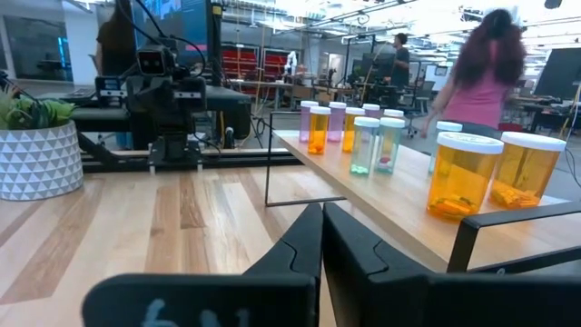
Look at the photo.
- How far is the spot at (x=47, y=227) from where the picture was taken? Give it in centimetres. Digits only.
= 44
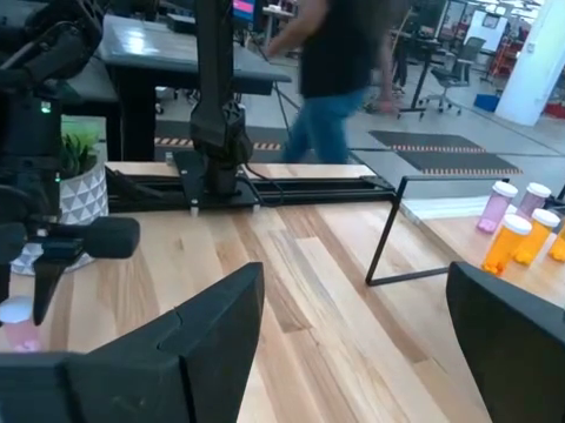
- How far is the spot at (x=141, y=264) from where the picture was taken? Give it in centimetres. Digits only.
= 53
